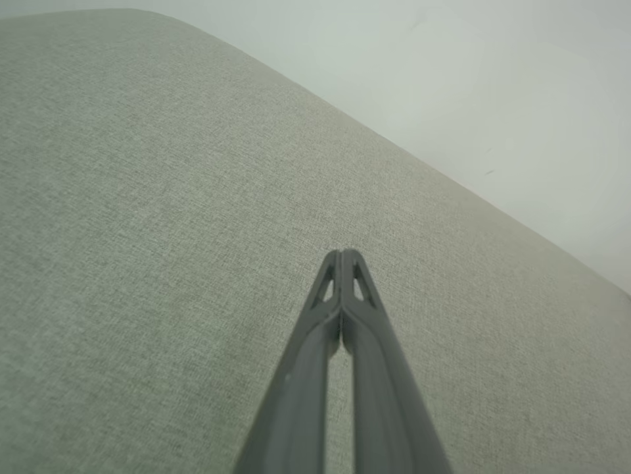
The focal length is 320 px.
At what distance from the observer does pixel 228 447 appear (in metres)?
0.134

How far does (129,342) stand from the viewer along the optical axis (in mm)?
144

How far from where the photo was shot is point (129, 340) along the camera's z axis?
0.474ft

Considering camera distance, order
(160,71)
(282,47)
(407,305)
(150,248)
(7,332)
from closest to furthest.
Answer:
(7,332) < (150,248) < (407,305) < (160,71) < (282,47)

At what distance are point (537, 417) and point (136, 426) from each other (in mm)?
243

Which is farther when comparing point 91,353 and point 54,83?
point 54,83

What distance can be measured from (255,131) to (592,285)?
47.6 centimetres

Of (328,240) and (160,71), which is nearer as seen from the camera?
(328,240)

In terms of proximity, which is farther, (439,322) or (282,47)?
(282,47)

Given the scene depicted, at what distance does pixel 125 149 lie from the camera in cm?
20.9

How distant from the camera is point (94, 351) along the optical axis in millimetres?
137

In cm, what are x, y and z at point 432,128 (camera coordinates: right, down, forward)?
(21.9, -20.3, 58.9)

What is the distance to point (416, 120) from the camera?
1.930 feet

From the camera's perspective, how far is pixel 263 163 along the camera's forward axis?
25.4 cm

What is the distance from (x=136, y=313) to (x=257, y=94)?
0.857 feet

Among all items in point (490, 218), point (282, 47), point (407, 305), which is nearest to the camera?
point (407, 305)

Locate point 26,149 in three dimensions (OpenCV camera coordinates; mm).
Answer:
(-160, -49, 183)

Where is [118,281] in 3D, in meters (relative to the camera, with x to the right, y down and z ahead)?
(-0.094, 0.021, 0.157)

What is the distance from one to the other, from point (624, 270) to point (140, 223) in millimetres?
929

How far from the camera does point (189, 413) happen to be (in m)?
0.136

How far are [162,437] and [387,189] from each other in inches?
10.30

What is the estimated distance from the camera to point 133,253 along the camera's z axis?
0.550 ft

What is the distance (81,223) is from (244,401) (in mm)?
122
